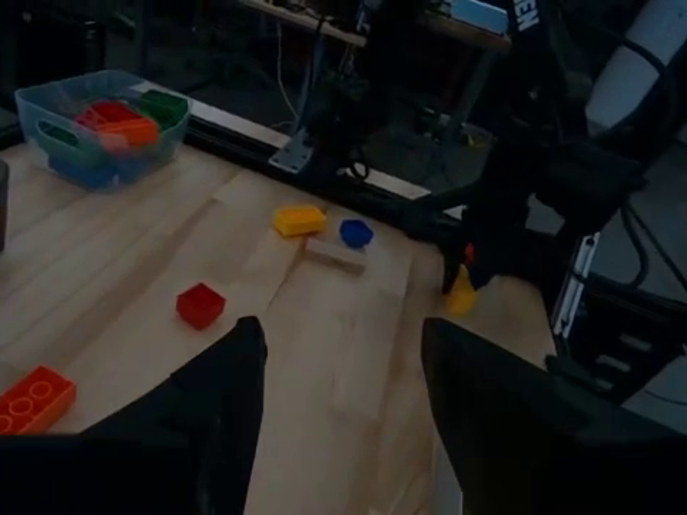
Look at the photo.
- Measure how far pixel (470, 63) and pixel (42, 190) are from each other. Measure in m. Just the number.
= 3.227
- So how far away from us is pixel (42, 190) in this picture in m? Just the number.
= 0.499
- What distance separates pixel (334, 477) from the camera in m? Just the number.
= 0.346
